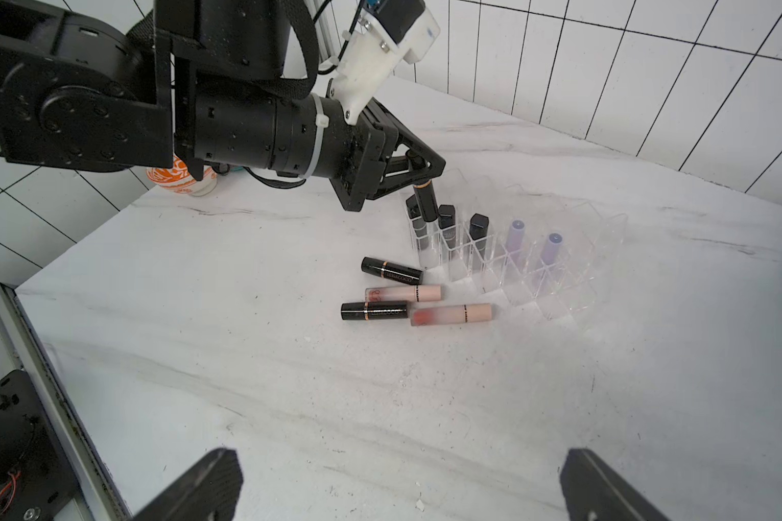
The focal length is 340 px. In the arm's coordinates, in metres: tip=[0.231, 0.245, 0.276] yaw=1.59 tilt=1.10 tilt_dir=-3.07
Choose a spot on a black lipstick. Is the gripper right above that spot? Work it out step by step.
Black lipstick: pixel (426, 196)
Going straight down, the gripper lands at: (435, 520)
Offset right in the picture ≈ 0.008 m, ignoring height (the point only appears left of the landing spot because of the viewpoint)
Offset up in the picture ≈ 0.250 m
Picture right, in the arm's axes = (cos(yaw), sin(yaw)) = (cos(1.59), sin(1.59)) = (-0.019, 1.000)
Picture up, in the arm's axes = (-sin(yaw), cos(yaw)) = (-1.000, -0.019)
Move = offset right × picture right + offset up × picture up = 0.008 × (-0.019, 1.000) + 0.250 × (-1.000, -0.019) = (-0.250, 0.003) m
New position = tip + move = (0.231, 0.245) + (-0.250, 0.003) = (-0.019, 0.248) m
Length of the move = √((-0.250)² + 0.003²) = 0.250 m
Lined up (within 0.02 m)? 0.250 ≥ 0.02, so no
